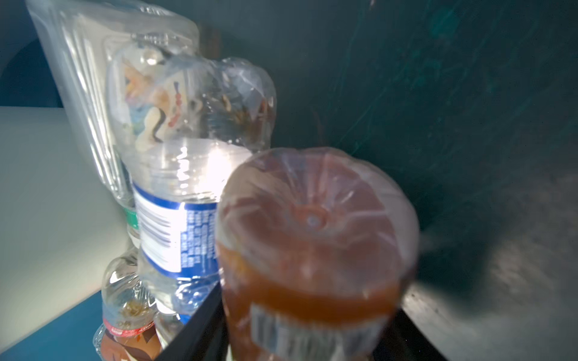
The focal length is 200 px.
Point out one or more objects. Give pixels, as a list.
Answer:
- small brown bottle (312, 234)

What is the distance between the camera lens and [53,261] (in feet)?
0.569

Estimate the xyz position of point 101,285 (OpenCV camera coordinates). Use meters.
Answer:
(-0.190, 0.113, 0.203)

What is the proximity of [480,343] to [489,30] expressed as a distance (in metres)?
0.107

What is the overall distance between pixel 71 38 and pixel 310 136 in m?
0.109

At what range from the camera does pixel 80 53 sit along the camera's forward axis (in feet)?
0.283

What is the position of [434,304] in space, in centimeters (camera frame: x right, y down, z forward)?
(6.1, 5.6, 8.7)

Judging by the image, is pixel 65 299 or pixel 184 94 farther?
pixel 65 299

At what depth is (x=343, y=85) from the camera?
86 mm

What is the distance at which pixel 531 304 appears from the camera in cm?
6.9

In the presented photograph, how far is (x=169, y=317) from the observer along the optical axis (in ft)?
0.540

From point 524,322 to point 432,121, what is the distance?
0.074 meters

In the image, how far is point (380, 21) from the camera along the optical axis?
7.4 centimetres

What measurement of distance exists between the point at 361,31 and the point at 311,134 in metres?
0.044

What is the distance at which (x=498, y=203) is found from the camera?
6.8 centimetres

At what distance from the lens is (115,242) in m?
0.208

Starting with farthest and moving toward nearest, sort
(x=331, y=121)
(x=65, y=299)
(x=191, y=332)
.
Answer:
(x=65, y=299)
(x=331, y=121)
(x=191, y=332)

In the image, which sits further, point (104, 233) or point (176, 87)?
point (104, 233)
